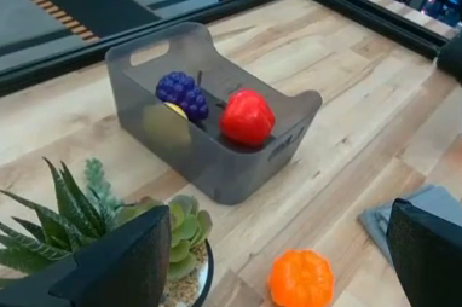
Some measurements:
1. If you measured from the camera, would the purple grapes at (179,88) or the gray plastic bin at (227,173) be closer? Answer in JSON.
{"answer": "gray plastic bin"}
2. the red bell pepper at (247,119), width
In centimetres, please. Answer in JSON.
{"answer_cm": 5.5}
